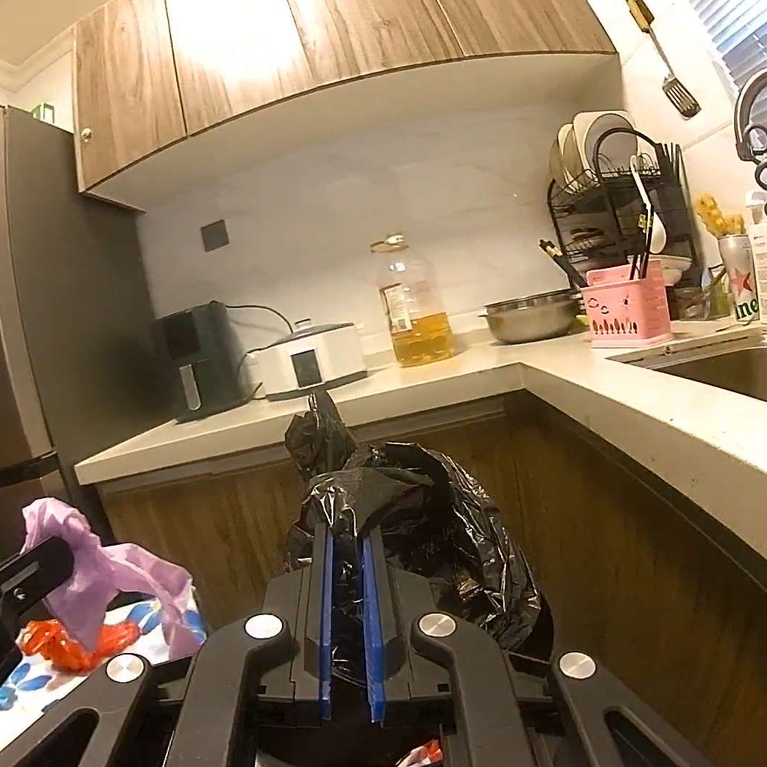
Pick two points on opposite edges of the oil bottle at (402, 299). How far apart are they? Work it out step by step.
True size ≈ 15.1 cm
Endpoints: (382, 305), (439, 291)
Size in the image = √((439 − 382)² + (305 − 291)²) = 59 px
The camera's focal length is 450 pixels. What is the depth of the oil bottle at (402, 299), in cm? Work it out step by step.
Depth = focal length × true size ÷ size in the image = 450 × 15.1 ÷ 59 = 115.2 cm
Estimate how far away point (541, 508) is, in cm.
79.7
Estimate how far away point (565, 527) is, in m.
0.709
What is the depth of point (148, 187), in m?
1.150
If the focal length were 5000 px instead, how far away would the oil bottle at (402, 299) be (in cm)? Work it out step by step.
Depth = focal length × true size ÷ size in the image = 5000 × 15.1 ÷ 59 = 1279.7 cm
